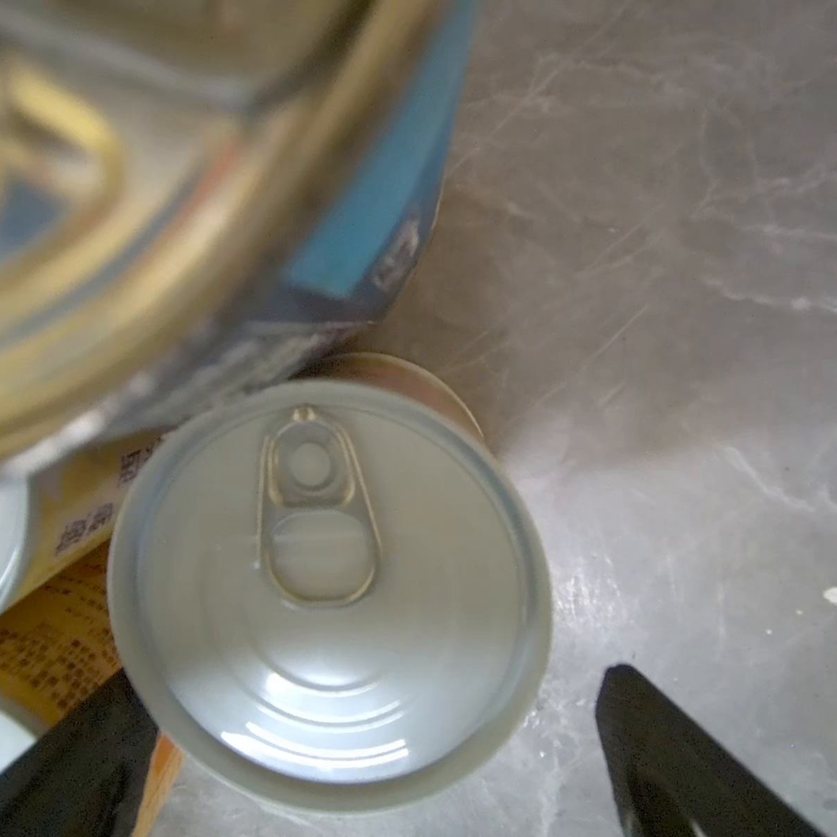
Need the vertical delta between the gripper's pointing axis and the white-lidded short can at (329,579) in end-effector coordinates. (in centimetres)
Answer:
2.7 centimeters up relative to the gripper axis.
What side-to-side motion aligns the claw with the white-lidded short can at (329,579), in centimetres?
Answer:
0.7 centimeters to the left.
